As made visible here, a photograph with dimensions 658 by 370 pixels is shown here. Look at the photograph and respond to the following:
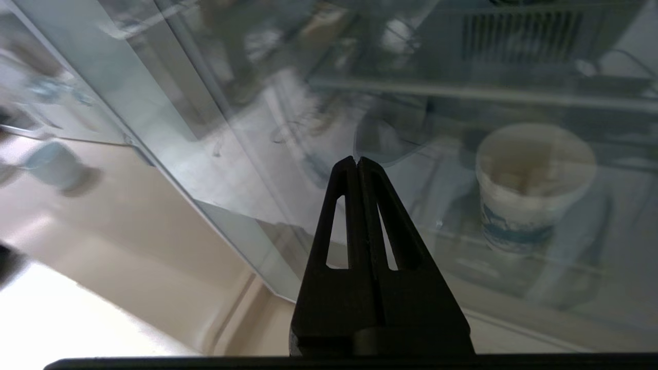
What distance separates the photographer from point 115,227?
56.2 cm

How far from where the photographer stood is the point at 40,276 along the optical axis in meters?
0.540

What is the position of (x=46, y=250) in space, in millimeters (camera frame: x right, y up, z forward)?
(-493, -117, 574)

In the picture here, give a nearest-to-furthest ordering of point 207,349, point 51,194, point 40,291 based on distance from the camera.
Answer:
point 207,349 < point 40,291 < point 51,194

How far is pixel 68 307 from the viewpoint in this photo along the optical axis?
0.486 m

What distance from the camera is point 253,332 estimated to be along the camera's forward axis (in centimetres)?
38.1

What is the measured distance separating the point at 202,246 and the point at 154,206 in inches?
6.13

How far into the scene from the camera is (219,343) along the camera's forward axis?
1.209 feet

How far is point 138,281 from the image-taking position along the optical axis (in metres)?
0.472

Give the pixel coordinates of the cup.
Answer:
[534,185]

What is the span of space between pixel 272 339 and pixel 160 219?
29.9cm

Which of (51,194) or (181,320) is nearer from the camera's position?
(181,320)

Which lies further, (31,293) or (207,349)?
(31,293)

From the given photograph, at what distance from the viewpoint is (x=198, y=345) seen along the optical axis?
36.5 cm

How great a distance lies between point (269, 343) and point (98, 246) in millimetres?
366

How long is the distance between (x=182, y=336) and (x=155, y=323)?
2.05 inches

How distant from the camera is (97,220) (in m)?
0.590

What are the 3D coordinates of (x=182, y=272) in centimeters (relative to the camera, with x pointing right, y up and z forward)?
(-20.5, -12.3, 46.2)
